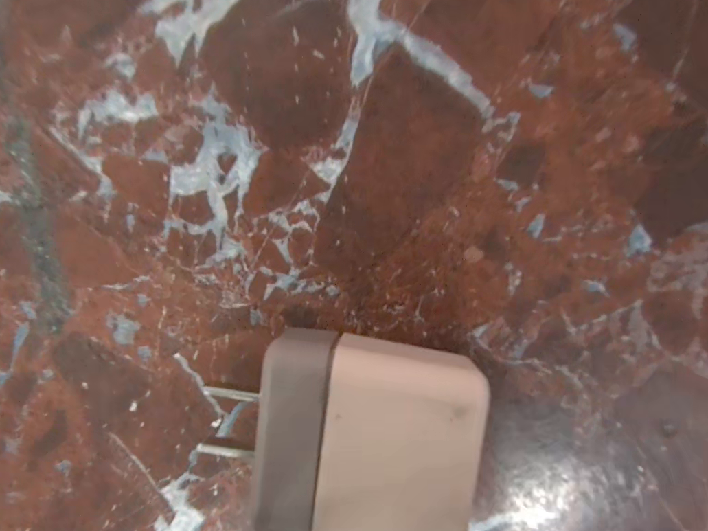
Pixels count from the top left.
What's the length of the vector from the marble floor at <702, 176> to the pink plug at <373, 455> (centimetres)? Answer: around 9.7 cm
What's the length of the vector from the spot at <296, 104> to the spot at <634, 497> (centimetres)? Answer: around 12.5 cm
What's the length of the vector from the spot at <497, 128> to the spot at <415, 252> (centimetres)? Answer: around 3.4 cm
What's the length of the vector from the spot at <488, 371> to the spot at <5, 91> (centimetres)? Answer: around 14.5 cm
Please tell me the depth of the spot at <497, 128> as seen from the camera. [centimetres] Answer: around 11.6 cm
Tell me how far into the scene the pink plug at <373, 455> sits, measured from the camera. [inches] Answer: around 3.7 in
